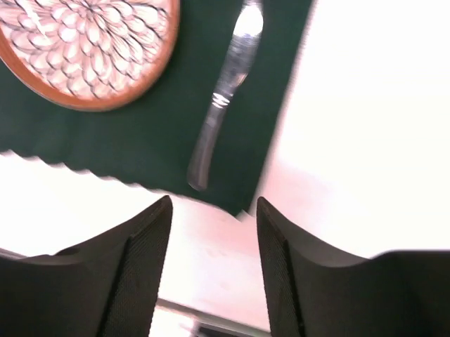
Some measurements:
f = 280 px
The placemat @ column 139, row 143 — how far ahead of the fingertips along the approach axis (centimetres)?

16.1 centimetres.

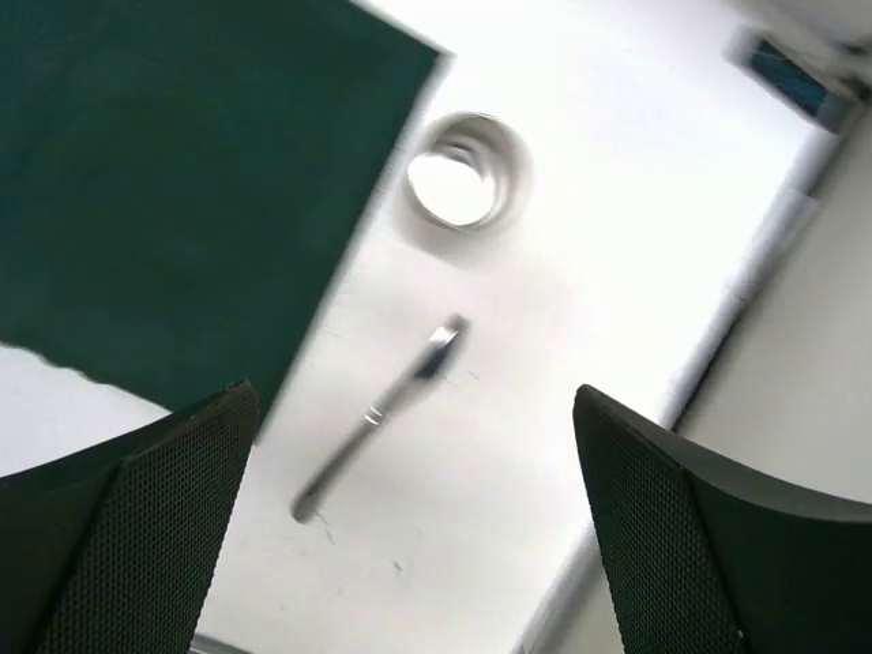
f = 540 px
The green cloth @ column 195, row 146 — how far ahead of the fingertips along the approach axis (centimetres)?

28.3 centimetres.

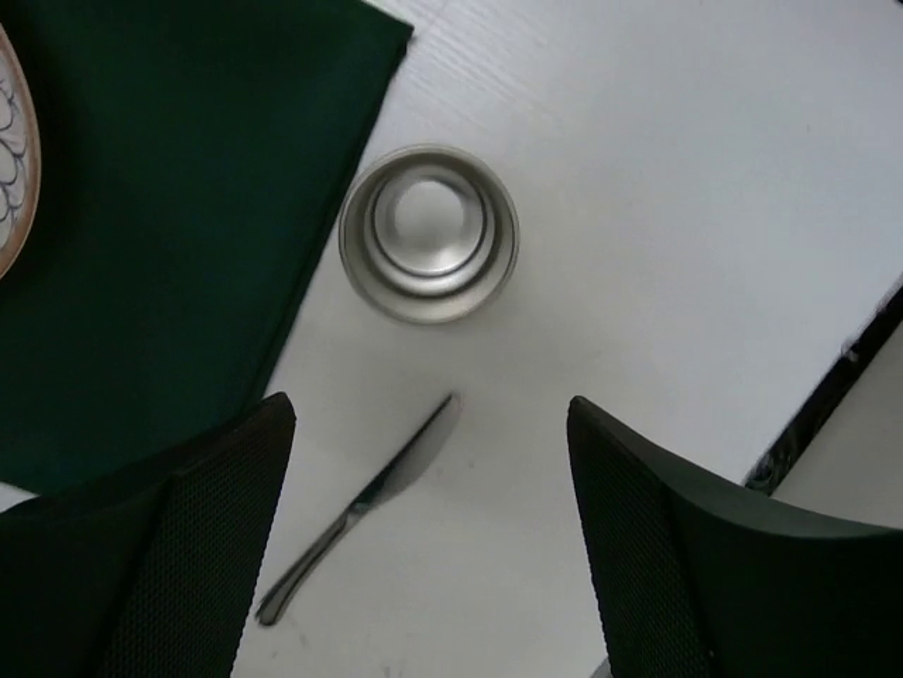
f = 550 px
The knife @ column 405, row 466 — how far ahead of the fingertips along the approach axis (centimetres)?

8.8 centimetres.

